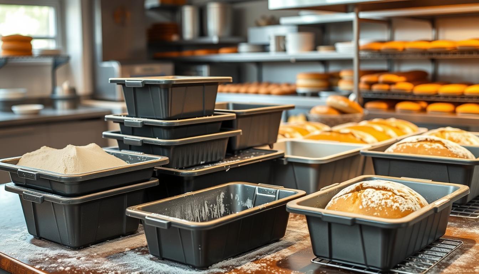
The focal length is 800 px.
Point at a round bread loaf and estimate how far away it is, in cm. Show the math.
Pixel: (377, 199)
Edges: (331, 199), (426, 201)
Size in pixels = sqrt((426 - 331)^2 + (201 - 199)^2) = 95 px
Physical size ≈ 14.8 cm
Distance = focal length * physical size / size in pixels = 800 * 14.8 / 95 = 124.6 cm
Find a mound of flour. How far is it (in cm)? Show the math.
Pixel: (71, 159)
Edges: (19, 160), (127, 163)
Size in pixels = sqrt((127 - 19)^2 + (163 - 160)^2) = 108 px
Physical size ≈ 18.1 cm
Distance = focal length * physical size / size in pixels = 800 * 18.1 / 108 = 134.1 cm
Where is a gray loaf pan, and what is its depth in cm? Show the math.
Pixel: (377, 229)
Edges: (309, 233), (467, 192)
Size in pixels = sqrt((467 - 309)^2 + (233 - 192)^2) = 163 px
Physical size ≈ 24.4 cm
Distance = focal length * physical size / size in pixels = 800 * 24.4 / 163 = 119.8 cm
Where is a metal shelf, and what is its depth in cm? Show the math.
Pixel: (264, 57)
Edges: (161, 58), (352, 55)
Size in pixels = sqrt((352 - 161)^2 + (58 - 55)^2) = 191 px
Physical size ≈ 85.4 cm
Distance = focal length * physical size / size in pixels = 800 * 85.4 / 191 = 357.7 cm
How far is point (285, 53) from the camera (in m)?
3.483
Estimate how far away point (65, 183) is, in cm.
127.1
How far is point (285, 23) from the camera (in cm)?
349.9
